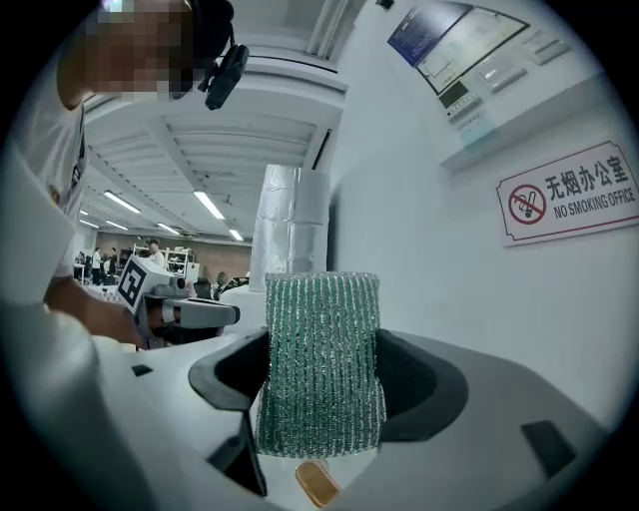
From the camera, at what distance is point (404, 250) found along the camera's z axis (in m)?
0.37

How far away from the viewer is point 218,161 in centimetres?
170.9

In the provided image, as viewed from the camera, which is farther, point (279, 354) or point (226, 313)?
point (226, 313)

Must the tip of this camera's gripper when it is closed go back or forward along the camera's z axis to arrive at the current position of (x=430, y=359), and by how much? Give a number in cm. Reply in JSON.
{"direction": "back", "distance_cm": 5.3}

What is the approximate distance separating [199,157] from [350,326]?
273.0cm

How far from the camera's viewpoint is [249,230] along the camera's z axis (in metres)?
4.65

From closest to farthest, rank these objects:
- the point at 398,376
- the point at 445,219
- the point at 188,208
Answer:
the point at 398,376, the point at 445,219, the point at 188,208

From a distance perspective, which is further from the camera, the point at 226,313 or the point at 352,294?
the point at 226,313

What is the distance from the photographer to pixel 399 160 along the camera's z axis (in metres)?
0.40

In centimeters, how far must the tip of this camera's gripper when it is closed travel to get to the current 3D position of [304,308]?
1.6

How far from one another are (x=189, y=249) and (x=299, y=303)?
6.41 m

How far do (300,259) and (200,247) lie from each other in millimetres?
5763

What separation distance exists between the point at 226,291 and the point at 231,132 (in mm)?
1866

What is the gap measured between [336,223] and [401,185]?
18.66 inches

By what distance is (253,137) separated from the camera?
141.1 cm

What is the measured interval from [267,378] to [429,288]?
0.34 meters

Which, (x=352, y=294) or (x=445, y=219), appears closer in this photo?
(x=352, y=294)

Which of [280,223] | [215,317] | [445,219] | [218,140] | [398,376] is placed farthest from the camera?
[218,140]

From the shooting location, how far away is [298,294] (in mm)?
111

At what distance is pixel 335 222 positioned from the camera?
0.85 meters

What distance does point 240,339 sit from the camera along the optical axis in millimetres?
81

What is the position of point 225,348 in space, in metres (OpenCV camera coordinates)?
(-0.053, 0.050, 0.065)

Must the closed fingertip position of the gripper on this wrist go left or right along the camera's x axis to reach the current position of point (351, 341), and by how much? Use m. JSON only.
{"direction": "right", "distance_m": 0.028}

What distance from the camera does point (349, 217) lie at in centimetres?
69.7

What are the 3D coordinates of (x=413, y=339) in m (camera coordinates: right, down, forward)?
(0.054, 0.050, 0.075)

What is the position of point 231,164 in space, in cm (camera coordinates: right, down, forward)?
(-134.8, -136.5, 181.6)

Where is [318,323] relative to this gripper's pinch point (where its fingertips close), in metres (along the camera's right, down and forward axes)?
(0.004, -0.005, -0.003)
